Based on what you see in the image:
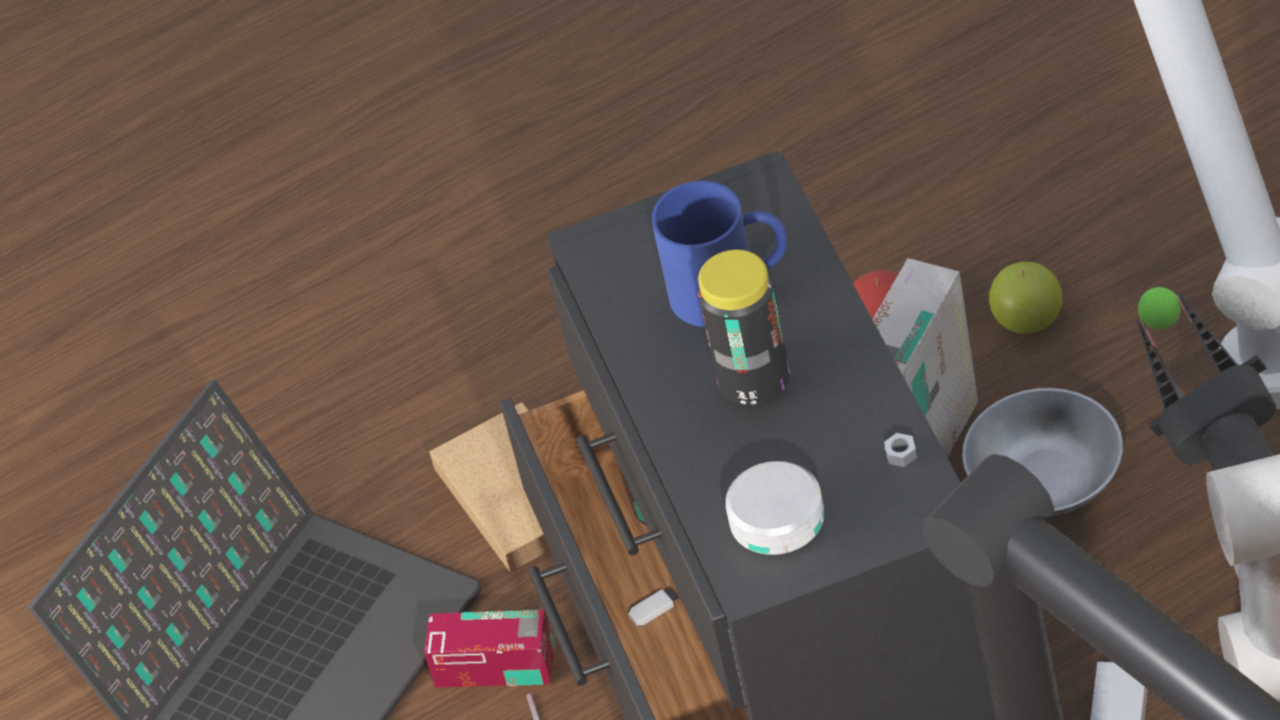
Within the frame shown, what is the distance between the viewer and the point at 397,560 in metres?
4.527

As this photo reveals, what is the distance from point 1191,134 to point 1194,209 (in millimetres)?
452

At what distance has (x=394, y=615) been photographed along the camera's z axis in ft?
14.696

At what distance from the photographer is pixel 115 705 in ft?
14.440

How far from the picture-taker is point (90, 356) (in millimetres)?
4799

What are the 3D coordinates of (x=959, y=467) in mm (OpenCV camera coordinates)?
(333, 112, 4509)

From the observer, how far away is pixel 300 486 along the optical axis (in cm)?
462.9

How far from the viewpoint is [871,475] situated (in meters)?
3.890

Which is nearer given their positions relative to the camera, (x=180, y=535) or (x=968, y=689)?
(x=968, y=689)

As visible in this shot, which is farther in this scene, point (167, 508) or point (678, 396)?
point (167, 508)

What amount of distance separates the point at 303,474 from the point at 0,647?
371 millimetres

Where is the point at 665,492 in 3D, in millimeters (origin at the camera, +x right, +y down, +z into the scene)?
(23, 120, 3938)

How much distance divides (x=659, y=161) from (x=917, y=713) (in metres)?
1.053

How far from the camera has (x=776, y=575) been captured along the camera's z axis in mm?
3833

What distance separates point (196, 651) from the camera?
4.475 metres

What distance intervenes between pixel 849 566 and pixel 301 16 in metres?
1.523

